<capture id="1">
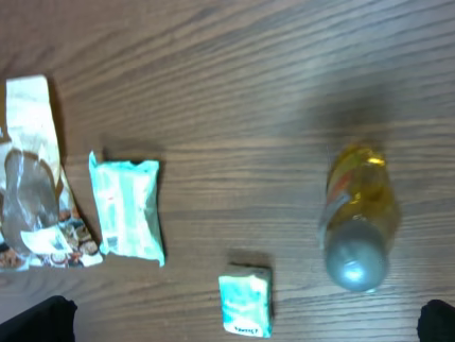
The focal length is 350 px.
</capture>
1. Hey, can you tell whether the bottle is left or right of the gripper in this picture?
right
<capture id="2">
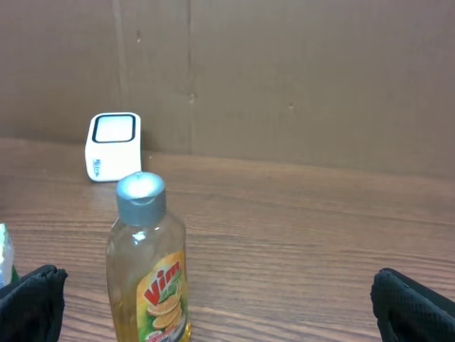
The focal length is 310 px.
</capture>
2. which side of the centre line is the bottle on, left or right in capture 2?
left
